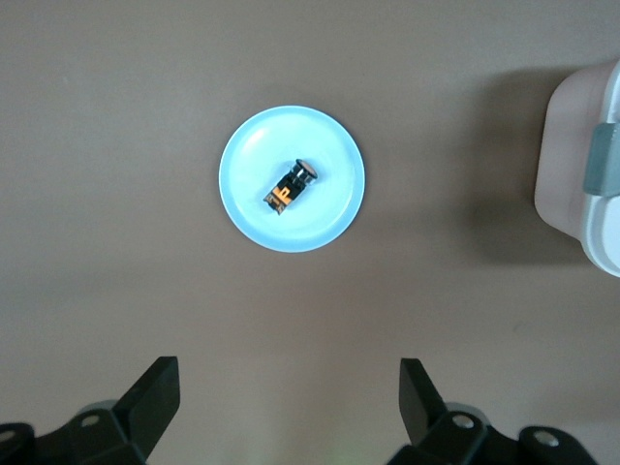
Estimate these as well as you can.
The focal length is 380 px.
The in-plane displacement between the gripper axis and the blue plate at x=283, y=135 amounts to 1.1 inches left and 6.4 inches up.
